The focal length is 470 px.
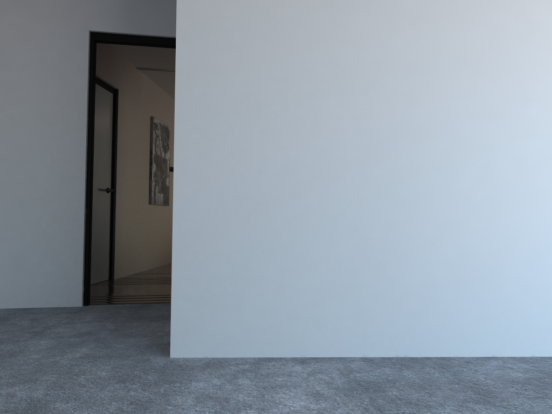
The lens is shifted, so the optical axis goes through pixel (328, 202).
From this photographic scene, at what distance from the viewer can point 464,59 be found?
7.66 ft

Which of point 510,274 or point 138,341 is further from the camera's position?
point 138,341

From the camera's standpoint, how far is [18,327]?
9.32 feet

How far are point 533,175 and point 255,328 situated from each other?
5.04 ft

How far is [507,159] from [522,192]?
0.18 m

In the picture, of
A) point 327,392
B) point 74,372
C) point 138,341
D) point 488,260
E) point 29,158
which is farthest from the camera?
point 29,158

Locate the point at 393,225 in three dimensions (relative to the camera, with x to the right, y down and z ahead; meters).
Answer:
(0.32, 0.11, 2.29)

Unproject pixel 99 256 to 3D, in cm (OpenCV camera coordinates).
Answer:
(-237, 56, 492)

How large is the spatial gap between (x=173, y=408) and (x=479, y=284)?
1.46 metres

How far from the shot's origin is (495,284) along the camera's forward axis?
7.53ft

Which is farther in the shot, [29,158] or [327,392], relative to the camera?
[29,158]

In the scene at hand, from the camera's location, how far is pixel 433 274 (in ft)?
7.50

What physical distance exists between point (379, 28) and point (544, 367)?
1.76 m

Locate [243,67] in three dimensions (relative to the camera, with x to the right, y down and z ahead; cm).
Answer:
(-41, -65, 230)

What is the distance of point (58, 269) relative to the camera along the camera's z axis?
3.52 m

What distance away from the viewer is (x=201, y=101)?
2.29 metres

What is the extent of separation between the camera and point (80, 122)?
3.59 m

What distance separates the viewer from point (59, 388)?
1812 millimetres

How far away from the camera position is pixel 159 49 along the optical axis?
516 centimetres

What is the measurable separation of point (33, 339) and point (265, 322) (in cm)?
134

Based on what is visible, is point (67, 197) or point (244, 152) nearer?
point (244, 152)

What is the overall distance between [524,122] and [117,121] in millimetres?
4406

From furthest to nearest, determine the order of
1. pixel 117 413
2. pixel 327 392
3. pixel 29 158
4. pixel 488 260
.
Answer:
pixel 29 158 → pixel 488 260 → pixel 327 392 → pixel 117 413
